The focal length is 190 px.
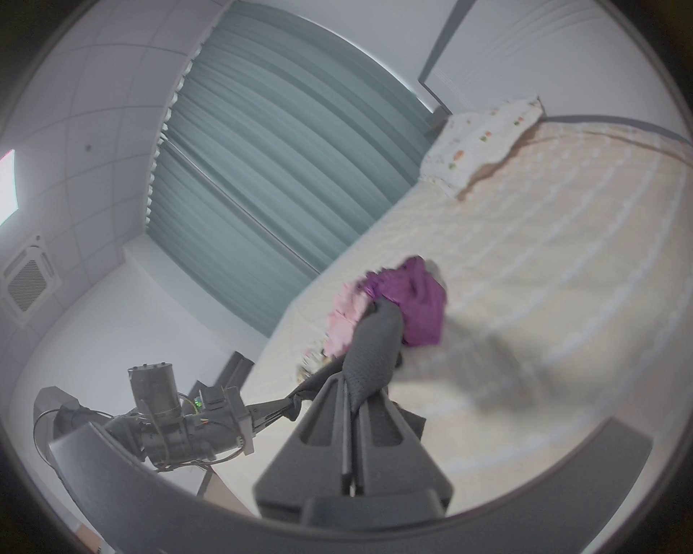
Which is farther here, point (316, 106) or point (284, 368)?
point (316, 106)

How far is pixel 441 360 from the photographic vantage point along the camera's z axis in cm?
25.5

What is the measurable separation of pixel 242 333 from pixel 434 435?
9.824 feet

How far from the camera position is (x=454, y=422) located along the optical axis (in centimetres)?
17.4

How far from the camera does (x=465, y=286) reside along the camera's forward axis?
0.304 meters

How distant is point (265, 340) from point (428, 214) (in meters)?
2.932

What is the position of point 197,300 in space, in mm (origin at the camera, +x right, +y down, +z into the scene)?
(-2182, 336, 2309)

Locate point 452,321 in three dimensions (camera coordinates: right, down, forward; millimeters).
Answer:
(179, 73, 284)

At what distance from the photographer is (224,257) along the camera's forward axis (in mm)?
2063

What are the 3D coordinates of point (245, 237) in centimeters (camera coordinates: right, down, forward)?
(-108.6, -43.3, 185.8)

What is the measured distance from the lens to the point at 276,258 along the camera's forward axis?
1.947 m

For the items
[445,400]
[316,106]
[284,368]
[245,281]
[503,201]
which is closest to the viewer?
[445,400]

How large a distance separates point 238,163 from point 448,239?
1.854 m

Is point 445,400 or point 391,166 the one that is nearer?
point 445,400

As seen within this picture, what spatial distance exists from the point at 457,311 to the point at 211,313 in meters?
3.048

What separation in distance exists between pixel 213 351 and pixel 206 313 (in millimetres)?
579

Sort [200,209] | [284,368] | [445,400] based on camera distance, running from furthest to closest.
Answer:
[200,209] → [284,368] → [445,400]

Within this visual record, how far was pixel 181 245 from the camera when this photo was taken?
2072mm

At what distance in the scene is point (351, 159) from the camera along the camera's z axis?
4.336 feet

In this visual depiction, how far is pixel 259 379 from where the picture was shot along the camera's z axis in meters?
0.916

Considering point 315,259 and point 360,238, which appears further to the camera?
point 315,259

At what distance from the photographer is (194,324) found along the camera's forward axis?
7.285 ft

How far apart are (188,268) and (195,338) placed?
3.412 ft
